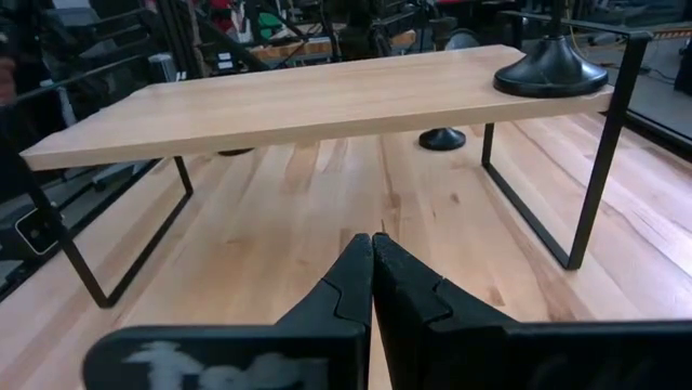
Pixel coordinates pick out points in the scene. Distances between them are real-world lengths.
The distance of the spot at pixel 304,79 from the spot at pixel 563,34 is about 21.0 cm.
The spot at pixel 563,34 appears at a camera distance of 22.5 cm.
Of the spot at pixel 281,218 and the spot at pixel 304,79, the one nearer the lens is the spot at pixel 304,79.
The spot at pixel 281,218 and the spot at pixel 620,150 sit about 43.2 cm from each other.
